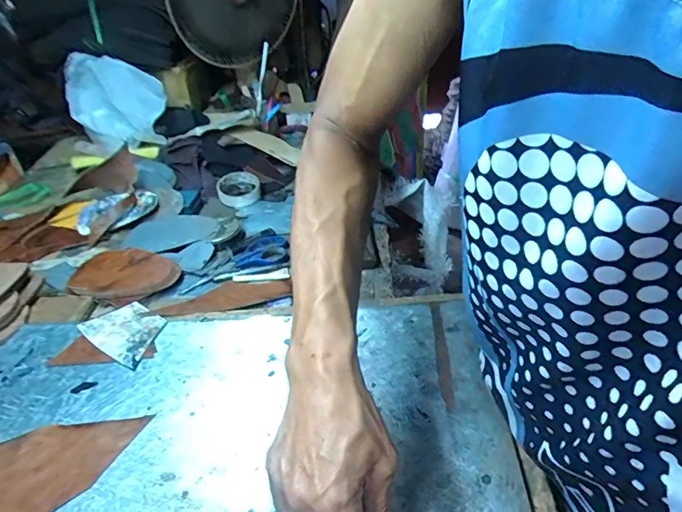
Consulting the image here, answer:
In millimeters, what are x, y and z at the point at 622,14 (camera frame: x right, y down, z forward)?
(95, -81, 148)

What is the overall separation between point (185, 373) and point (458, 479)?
0.996ft

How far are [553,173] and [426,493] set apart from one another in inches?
10.88

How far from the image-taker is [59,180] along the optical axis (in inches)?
41.16

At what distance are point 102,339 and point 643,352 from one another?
0.549 metres

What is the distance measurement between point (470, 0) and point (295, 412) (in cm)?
27.0

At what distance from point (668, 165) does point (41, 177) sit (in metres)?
1.246

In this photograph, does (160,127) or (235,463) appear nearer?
(235,463)

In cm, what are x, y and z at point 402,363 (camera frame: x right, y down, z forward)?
(6.5, 11.3, 45.7)

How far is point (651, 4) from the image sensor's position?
0.137m

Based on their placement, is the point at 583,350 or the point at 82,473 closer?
the point at 583,350

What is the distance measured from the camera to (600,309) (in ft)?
0.682

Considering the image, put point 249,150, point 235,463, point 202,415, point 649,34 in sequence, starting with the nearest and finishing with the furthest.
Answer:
point 649,34 → point 235,463 → point 202,415 → point 249,150

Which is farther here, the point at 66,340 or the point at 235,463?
the point at 66,340

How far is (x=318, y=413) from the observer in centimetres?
28.9

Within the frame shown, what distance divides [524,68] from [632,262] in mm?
94

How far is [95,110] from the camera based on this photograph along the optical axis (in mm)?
1037

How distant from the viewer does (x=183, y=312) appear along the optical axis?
576mm

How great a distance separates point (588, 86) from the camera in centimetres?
16.9

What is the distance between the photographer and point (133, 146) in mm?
1051

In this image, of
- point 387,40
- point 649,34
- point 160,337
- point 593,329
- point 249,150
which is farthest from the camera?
point 249,150

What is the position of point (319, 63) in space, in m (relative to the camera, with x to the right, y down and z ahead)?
(-0.072, -0.654, 1.492)

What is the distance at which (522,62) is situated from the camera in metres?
0.192
